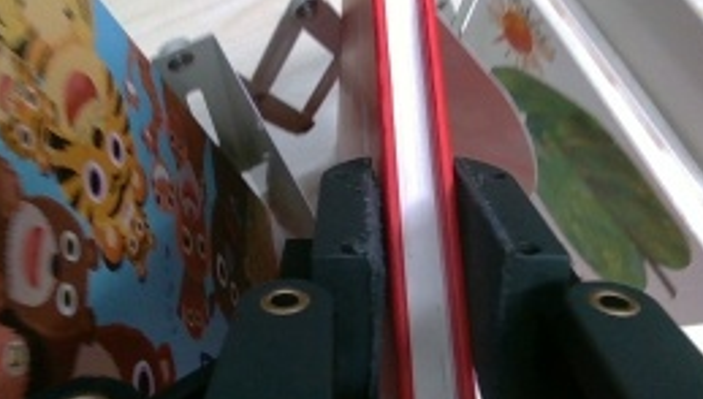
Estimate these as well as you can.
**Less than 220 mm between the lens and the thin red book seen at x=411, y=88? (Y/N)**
Y

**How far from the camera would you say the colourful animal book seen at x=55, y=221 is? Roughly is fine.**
I'd estimate 106 mm.

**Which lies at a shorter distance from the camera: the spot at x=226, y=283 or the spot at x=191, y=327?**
The spot at x=191, y=327 is closer to the camera.

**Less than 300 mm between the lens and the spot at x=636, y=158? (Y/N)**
Y

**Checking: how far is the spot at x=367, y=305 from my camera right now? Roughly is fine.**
Somewhere near 78 mm.

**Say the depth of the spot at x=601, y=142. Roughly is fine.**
I'd say 250 mm.

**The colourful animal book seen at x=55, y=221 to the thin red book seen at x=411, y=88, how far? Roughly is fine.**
Straight line: 68 mm.

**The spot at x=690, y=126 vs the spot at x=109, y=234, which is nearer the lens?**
Looks like the spot at x=109, y=234.

